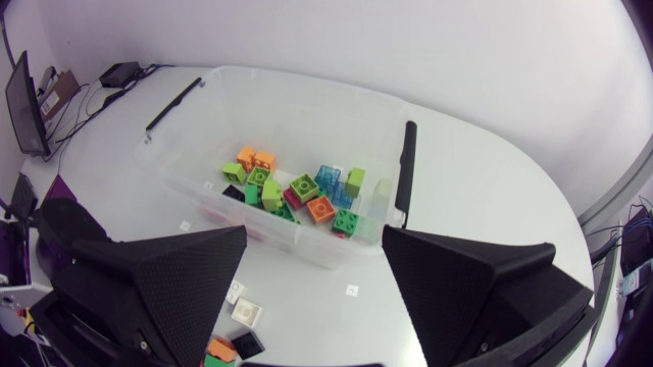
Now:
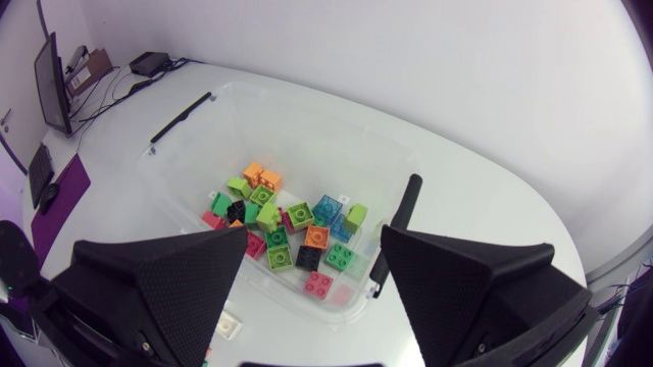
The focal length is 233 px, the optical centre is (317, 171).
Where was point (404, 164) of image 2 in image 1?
[397, 118]
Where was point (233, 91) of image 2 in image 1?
[222, 74]
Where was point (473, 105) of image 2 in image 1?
[445, 72]
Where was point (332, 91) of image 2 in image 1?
[307, 75]
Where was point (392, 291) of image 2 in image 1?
hidden
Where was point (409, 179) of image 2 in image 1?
[406, 127]
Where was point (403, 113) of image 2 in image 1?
[378, 88]
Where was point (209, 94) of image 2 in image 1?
[199, 79]
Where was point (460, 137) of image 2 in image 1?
[435, 103]
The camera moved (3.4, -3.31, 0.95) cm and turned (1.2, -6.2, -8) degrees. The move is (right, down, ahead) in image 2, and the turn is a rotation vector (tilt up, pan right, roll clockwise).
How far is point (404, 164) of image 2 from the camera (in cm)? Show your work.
In image 1: (397, 118)
Lens distortion: small
With the camera's turn undone = (397, 118) rotated by (-1.2, 6.2, 8) degrees = (433, 135)
Shift in x = 433 - 404 = 29 px
Pixels from centre = 433 - 317 = 116 px
Depth = (focal length * move right - pixels from centre * move ahead) / shift = (233 * 3.4 - 116 * 0.95) / 29 = (792.2 - 110.2) / 29 = 682 / 29 = 23.5 cm
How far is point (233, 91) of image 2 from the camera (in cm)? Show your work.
In image 1: (222, 74)
Lens distortion: too large to triangulate
Depth: about 29.8 cm
